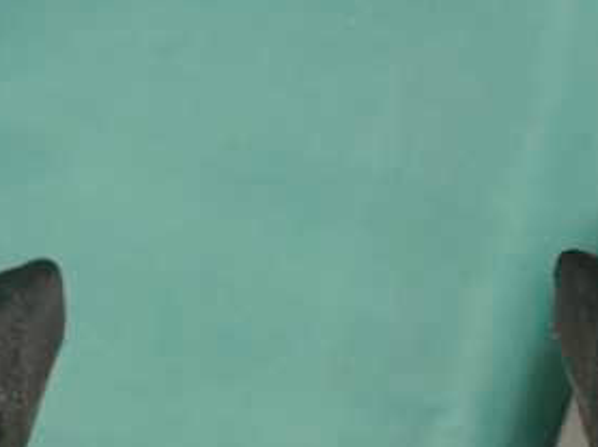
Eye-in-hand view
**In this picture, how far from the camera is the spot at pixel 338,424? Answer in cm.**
44.6 centimeters.

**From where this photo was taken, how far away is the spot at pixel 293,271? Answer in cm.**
43.0 centimeters.

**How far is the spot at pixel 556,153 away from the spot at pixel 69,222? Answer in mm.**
148 millimeters.

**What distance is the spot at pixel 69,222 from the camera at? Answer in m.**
0.424 meters.

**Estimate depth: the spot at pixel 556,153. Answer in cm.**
42.0 centimeters.

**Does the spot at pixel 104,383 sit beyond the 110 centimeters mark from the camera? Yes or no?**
No.

